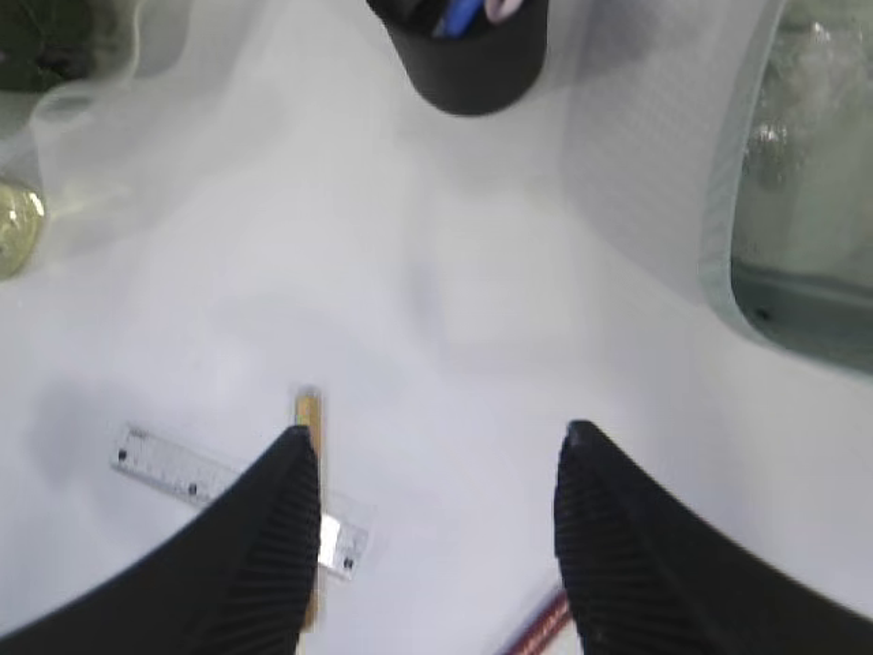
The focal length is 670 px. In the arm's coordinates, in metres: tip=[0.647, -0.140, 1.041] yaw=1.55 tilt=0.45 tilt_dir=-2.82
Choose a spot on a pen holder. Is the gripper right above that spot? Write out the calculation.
Pen holder: pixel (478, 74)
Going straight down, the gripper lands at: (495, 344)
Error right in the picture ≈ -0.006 m
Error up in the picture ≈ 0.129 m
Picture right, in the arm's axes = (cos(yaw), sin(yaw)) = (cos(1.55), sin(1.55)) = (0.021, 1.000)
Picture up, in the arm's axes = (-sin(yaw), cos(yaw)) = (-1.000, 0.021)
Move = error right · picture right + error up · picture up = -0.006 · (0.021, 1.000) + 0.129 · (-1.000, 0.021) = (-0.129, -0.003) m
New position = tip + move = (0.647, -0.140) + (-0.129, -0.003) = (0.518, -0.143) m
Distance to move = √((-0.129)² + (-0.003)²) = 0.129 m
Lined up (within 0.02 m)? 0.129 ≥ 0.02, so no
